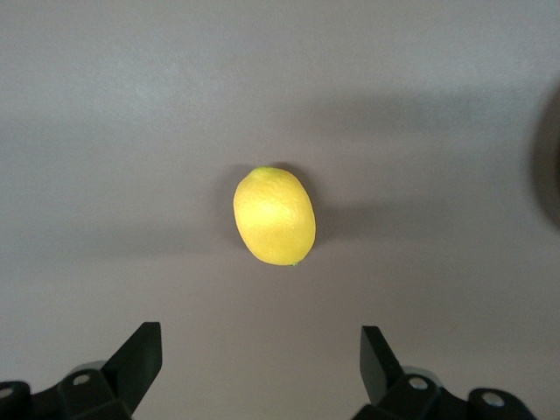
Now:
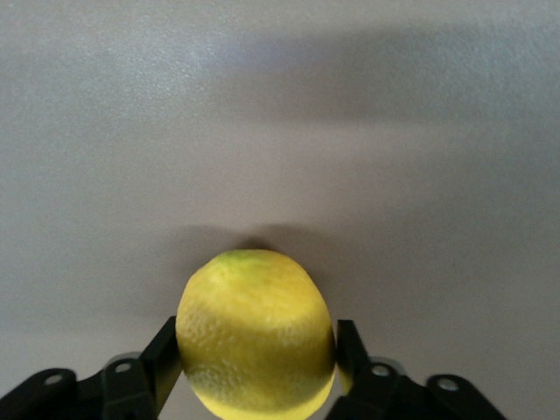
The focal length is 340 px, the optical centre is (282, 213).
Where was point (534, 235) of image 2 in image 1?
[408, 164]
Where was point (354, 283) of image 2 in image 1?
[315, 195]
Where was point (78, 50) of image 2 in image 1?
[172, 71]
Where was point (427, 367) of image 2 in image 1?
[362, 250]
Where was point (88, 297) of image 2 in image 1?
[163, 211]
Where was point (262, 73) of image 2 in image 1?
[263, 81]
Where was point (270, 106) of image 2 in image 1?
[267, 97]
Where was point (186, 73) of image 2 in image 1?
[226, 81]
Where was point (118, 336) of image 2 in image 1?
[178, 237]
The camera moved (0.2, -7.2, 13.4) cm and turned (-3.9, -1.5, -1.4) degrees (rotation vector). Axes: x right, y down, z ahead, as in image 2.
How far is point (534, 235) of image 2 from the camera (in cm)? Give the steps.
Match in image 1: (408, 164)
Lens distortion: small
Corrected for the turn = (408, 164) rotated by (3.9, 1.5, 1.4) degrees = (421, 143)
Shift in x = 421 − 534 = -113 px
Pixels from centre = 421 − 282 = 139 px
Depth = (focal length × move right − pixels from centre × move ahead) ÷ shift = (340 × 0.2 − 139 × 13.4) ÷ (-113) = (68 − 1862.6) ÷ (-113) = -1794.6 ÷ (-113) = 15.9 cm
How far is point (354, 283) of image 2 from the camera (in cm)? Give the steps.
Match in image 1: (315, 195)
Lens distortion: small
Corrected for the turn = (315, 195) rotated by (3.9, 1.5, 1.4) degrees = (325, 173)
Shift in y = 173 − 283 = -110 px
Pixels from centre = 173 − 213 = -40 px
Depth = (focal length × move down − pixels from centre × move ahead) ÷ shift = (340 × (-7.2) − (-40) × 13.4) ÷ (-110) = (-2448 − (-536)) ÷ (-110) = -1912 ÷ (-110) = 17.4 cm
